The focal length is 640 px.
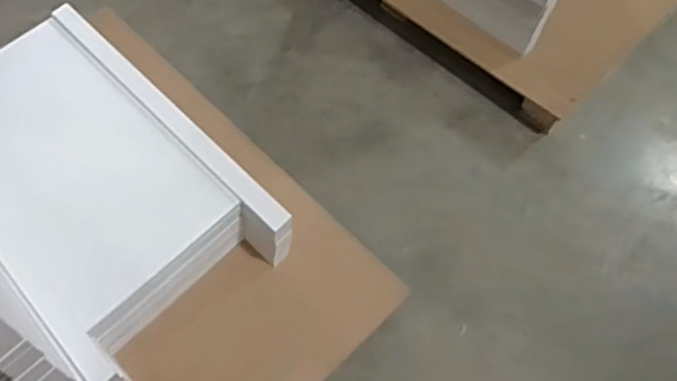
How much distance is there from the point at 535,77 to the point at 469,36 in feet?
0.693

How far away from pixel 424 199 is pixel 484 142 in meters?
0.229

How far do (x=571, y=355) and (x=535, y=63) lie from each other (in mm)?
718

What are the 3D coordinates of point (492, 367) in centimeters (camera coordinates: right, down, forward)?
(31.2, 36.2, 146.9)

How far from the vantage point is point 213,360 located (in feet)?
4.264

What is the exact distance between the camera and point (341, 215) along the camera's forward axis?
162.2 cm

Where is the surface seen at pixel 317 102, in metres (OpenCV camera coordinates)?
(-0.064, -0.250, 1.782)

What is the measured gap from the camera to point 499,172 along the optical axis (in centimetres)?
164.7

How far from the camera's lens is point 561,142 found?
6.009 ft

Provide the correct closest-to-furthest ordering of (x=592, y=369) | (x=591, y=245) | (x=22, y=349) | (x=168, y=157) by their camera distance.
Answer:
1. (x=22, y=349)
2. (x=168, y=157)
3. (x=592, y=369)
4. (x=591, y=245)

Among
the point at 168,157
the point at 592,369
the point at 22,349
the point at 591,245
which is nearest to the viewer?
the point at 22,349

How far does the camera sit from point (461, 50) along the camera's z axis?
5.965 ft

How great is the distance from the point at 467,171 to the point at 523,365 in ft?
1.506

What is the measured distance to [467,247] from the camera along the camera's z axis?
155.4 cm

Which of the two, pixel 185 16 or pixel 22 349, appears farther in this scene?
pixel 185 16

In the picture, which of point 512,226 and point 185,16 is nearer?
point 512,226

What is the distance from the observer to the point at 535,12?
1.628 m

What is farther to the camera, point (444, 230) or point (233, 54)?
point (233, 54)

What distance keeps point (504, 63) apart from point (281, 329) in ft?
3.071

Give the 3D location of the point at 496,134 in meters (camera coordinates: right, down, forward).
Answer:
(0.396, -0.152, 1.721)

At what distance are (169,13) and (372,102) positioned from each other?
674 mm

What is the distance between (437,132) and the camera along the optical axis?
1.730m

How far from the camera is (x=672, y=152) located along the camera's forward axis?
1.739 m
